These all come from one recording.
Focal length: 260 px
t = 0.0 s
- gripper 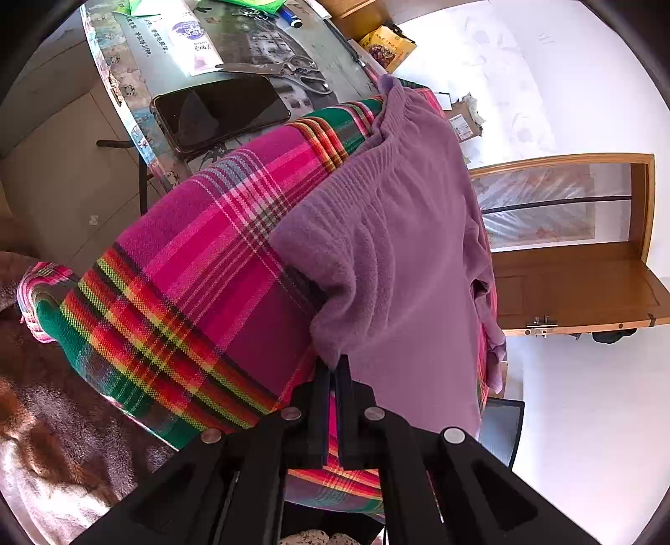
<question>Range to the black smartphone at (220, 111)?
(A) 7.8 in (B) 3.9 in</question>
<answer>(A) 7.8 in</answer>
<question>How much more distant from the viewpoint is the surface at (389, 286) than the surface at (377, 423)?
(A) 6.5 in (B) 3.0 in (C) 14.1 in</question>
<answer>(B) 3.0 in</answer>
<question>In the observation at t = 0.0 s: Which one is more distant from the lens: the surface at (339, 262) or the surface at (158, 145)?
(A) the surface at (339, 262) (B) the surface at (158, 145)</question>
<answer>(B) the surface at (158, 145)</answer>
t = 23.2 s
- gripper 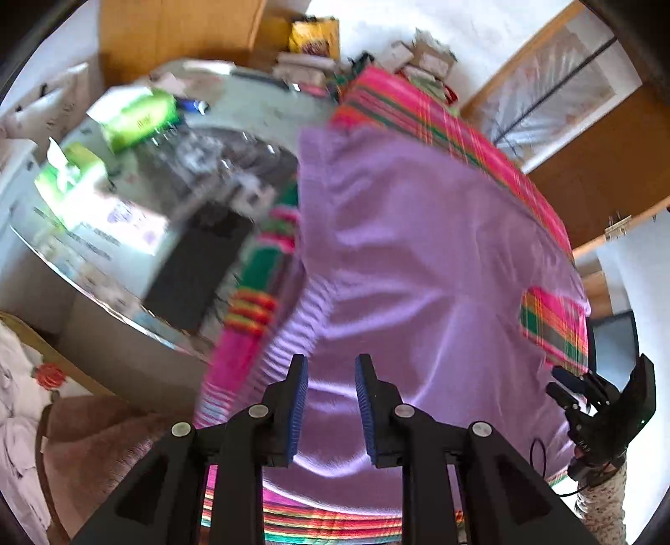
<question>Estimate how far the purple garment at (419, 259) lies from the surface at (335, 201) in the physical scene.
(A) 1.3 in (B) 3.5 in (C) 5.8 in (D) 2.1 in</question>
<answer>(B) 3.5 in</answer>
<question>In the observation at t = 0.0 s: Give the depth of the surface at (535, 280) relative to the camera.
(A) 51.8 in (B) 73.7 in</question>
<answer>(A) 51.8 in</answer>
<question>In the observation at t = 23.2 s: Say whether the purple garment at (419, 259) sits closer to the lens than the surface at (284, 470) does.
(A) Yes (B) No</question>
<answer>(B) No</answer>
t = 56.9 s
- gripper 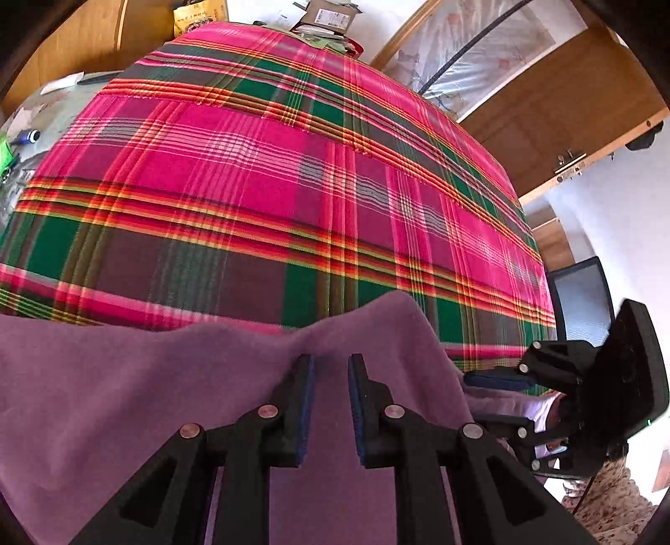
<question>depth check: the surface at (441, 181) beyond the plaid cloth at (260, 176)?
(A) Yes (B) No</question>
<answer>(A) Yes</answer>
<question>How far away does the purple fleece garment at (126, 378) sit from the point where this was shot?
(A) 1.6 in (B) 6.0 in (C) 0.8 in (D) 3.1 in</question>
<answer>(D) 3.1 in</answer>
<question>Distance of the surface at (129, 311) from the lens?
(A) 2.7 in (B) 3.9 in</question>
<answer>(B) 3.9 in</answer>
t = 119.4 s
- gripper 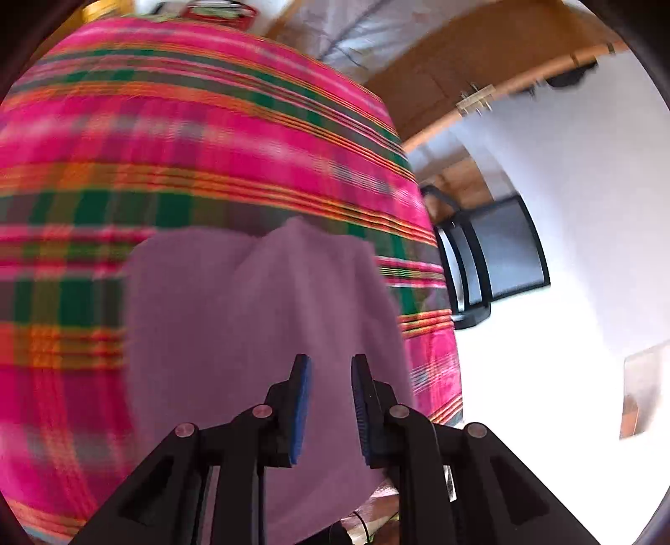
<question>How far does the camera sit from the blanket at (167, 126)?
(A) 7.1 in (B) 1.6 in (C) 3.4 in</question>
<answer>(A) 7.1 in</answer>
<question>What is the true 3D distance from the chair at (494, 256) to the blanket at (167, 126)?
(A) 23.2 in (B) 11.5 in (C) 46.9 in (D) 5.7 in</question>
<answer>(C) 46.9 in</answer>
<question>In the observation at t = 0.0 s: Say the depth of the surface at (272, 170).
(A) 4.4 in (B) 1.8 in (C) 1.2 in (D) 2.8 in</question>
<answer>(A) 4.4 in</answer>
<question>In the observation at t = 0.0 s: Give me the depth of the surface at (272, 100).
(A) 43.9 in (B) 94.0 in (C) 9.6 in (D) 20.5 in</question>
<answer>(C) 9.6 in</answer>
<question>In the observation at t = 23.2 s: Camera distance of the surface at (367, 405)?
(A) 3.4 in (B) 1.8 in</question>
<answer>(A) 3.4 in</answer>
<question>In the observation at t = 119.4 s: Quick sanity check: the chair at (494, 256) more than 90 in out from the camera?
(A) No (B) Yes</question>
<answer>(A) No</answer>
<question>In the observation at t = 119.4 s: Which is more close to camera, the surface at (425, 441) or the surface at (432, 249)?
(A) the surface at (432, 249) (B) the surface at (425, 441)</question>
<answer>(B) the surface at (425, 441)</answer>
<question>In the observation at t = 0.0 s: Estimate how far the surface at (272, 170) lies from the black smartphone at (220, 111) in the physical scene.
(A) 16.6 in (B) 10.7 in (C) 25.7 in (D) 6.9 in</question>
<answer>(D) 6.9 in</answer>
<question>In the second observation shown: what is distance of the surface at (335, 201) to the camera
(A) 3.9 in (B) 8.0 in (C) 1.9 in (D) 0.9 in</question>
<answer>(B) 8.0 in</answer>
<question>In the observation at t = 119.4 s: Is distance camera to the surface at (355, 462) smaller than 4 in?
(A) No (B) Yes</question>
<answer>(A) No</answer>
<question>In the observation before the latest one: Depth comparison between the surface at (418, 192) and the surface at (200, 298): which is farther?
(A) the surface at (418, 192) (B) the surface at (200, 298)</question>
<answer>(A) the surface at (418, 192)</answer>
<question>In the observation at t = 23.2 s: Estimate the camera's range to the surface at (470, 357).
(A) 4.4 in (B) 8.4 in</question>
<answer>(B) 8.4 in</answer>
